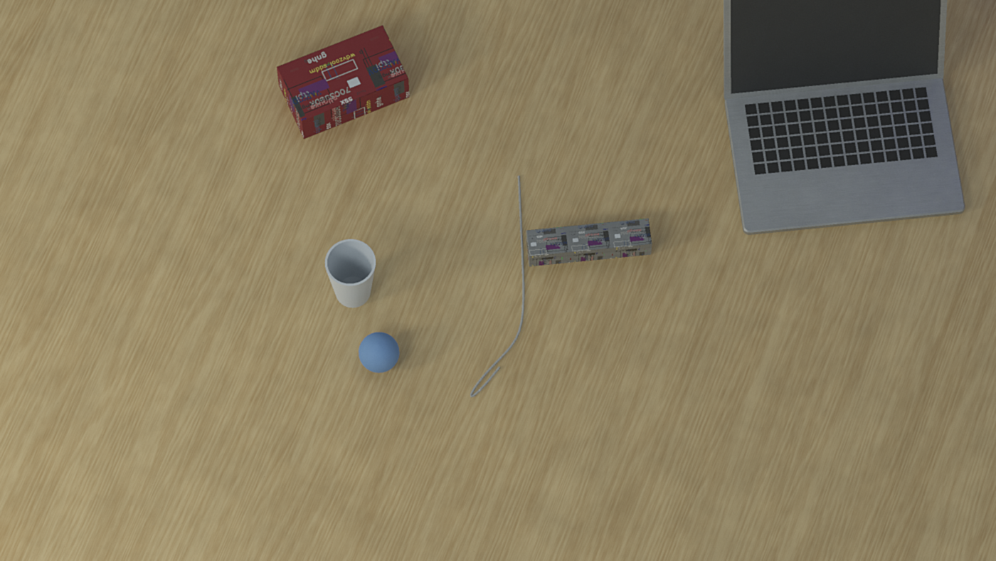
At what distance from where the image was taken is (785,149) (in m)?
5.24

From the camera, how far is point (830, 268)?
5184 mm

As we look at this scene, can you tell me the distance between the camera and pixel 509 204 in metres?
5.22

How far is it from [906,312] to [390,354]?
73.0cm

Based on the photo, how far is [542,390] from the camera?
5.11m

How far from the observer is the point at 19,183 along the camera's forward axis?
17.175 feet

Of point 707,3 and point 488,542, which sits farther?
point 707,3

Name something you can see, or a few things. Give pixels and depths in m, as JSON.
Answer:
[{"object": "laptop", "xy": [838, 112], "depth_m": 5.266}]

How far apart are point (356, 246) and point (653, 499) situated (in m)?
0.54

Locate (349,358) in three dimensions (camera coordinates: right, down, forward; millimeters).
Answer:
(-207, 109, 5130)

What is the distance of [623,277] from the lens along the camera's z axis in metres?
5.18

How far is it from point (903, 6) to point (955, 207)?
29.5 cm

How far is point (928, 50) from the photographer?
5.25 meters

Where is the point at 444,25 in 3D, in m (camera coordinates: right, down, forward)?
(-0.077, -0.371, 5.334)

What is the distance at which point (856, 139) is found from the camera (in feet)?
17.22

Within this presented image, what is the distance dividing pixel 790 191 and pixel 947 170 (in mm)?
228
